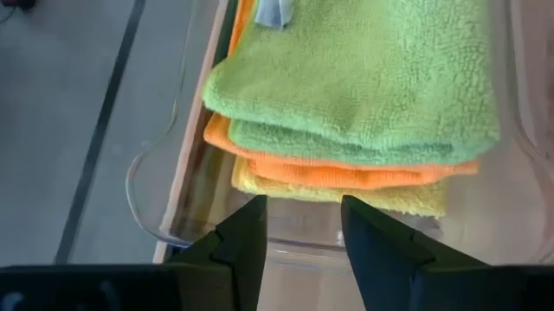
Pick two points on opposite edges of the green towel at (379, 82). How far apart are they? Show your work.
True size ≈ 13.9 cm
Opposite edges: (207, 82), (490, 82)
Apparent size = 490 - 207 = 283 px
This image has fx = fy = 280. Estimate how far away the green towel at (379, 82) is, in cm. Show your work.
Depth = focal length * true size / apparent size = 280 * 13.9 / 283 = 13.8 cm
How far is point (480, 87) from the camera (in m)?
0.119
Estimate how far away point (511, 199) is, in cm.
17.8
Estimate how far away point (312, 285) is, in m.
0.197
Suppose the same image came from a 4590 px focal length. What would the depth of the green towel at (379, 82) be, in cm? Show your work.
Depth = focal length * true size / apparent size = 4590 * 13.9 / 283 = 225.4 cm
